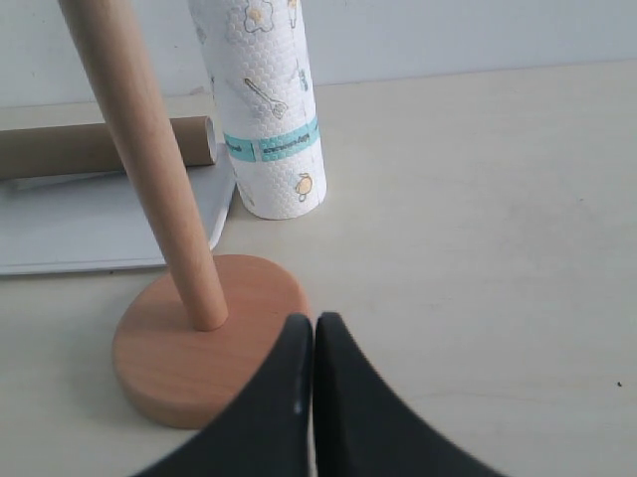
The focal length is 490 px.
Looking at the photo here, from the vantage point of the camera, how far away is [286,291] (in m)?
0.335

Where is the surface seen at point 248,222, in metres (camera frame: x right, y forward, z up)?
(-0.061, 0.438, -0.003)

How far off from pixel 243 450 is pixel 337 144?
48.2 cm

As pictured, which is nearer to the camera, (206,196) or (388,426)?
(388,426)

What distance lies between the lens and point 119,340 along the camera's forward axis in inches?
12.49

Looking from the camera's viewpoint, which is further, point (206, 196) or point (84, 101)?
point (84, 101)

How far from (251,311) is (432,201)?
0.195 metres

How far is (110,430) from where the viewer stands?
0.950 feet

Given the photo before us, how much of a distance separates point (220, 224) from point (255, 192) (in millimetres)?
43

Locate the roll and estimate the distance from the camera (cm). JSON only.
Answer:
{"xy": [267, 110], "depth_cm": 37.7}

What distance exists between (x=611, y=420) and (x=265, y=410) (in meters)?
0.257

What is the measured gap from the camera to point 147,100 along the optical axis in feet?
0.704

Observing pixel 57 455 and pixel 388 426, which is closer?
pixel 388 426

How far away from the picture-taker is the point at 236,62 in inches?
13.98

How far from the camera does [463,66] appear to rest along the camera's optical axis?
0.638 meters

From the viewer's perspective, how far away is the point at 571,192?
41.7 cm

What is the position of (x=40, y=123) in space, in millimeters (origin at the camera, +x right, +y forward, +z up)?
(-381, 682, 131)

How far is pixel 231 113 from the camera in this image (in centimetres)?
38.5
